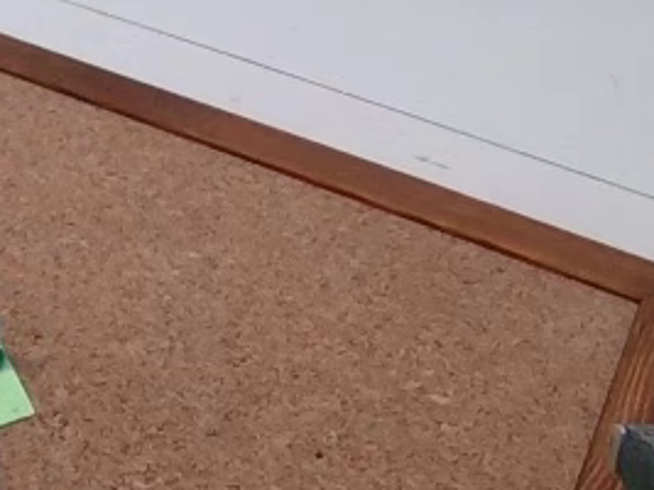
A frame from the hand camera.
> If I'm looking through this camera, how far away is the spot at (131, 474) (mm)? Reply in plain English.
Maybe 203 mm.
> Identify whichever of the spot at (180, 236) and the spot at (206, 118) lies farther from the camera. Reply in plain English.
The spot at (206, 118) is more distant.
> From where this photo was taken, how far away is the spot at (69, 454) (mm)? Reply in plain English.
Its depth is about 205 mm.
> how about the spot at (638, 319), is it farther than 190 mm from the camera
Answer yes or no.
yes
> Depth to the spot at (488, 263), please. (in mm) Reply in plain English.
274 mm from the camera.
